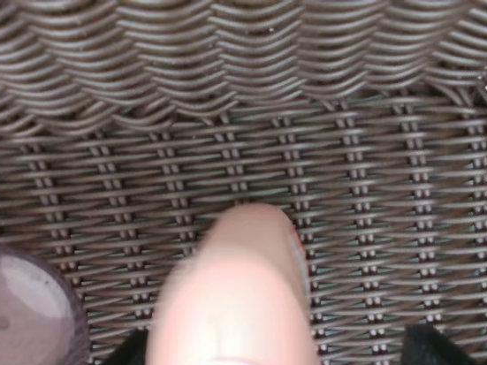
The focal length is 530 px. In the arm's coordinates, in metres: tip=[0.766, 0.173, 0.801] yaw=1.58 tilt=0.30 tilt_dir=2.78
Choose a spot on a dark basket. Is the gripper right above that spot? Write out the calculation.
Dark basket: at (384, 119)
Going straight down, the gripper lands at: (255, 278)
Gap right in the picture ≈ 0.046 m
Gap up in the picture ≈ 0.055 m
Picture right, in the arm's axes = (cos(yaw), sin(yaw)) = (cos(1.58), sin(1.58)) = (-0.009, 1.000)
Picture up, in the arm's axes = (-sin(yaw), cos(yaw)) = (-1.000, -0.009)
Move = gap right × picture right + gap up × picture up = 0.046 × (-0.009, 1.000) + 0.055 × (-1.000, -0.009) = (-0.055, 0.046) m
New position = tip + move = (0.766, 0.173) + (-0.055, 0.046) = (0.711, 0.219) m
Length of the move = √((-0.055)² + 0.046²) = 0.072 m
Lined up (within 0.02 m)? 0.072 ≥ 0.02, so no
